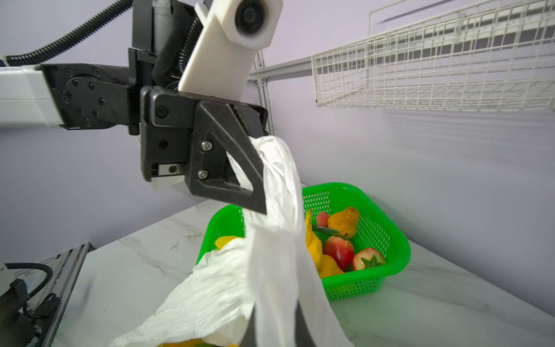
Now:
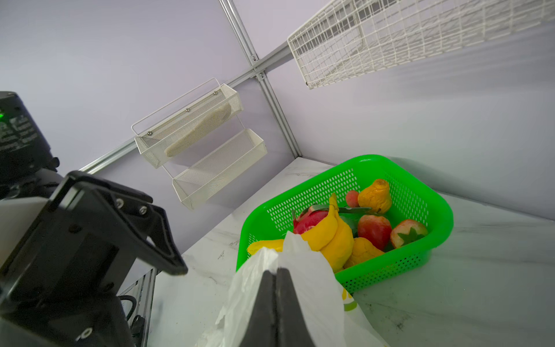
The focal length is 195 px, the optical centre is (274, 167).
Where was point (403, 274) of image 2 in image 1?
[357, 297]
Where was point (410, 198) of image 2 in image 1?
[375, 229]
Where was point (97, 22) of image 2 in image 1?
out of view
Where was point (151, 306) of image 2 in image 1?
[73, 287]
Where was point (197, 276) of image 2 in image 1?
[142, 262]
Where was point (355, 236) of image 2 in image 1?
[323, 252]
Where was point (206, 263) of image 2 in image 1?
[155, 251]
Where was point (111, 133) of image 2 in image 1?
hidden
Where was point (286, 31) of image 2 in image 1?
[299, 51]
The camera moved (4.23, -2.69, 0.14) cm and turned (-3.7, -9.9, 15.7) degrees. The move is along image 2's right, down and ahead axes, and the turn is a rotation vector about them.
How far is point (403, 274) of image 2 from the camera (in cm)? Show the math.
In image 1: (357, 297)
Lens distortion: small, but non-square pixels can throw off triangulation
Depth ≈ 33.0 cm
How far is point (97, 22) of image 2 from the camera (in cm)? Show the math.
In image 1: out of view, so can't triangulate
Depth ≈ 54.9 cm
